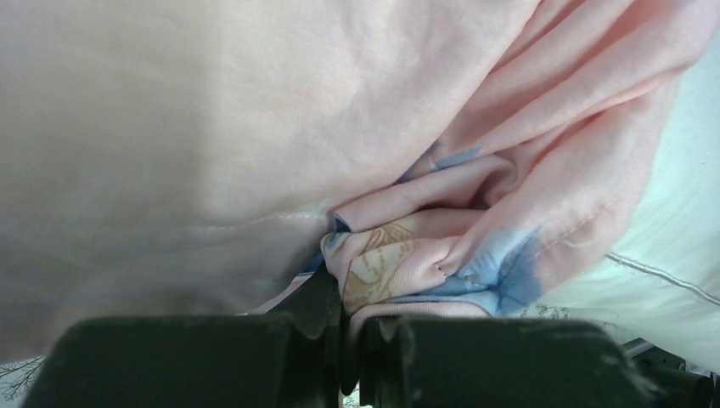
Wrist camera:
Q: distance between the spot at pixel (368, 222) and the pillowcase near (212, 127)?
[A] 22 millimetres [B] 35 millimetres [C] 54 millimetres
[C] 54 millimetres
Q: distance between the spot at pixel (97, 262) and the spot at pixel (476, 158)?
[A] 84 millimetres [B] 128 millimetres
[B] 128 millimetres
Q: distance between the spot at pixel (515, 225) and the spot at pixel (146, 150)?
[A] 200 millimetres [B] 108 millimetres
[B] 108 millimetres
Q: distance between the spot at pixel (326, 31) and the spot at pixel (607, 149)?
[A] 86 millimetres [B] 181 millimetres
[A] 86 millimetres
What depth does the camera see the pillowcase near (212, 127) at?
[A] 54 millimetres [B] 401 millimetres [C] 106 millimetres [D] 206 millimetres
[C] 106 millimetres
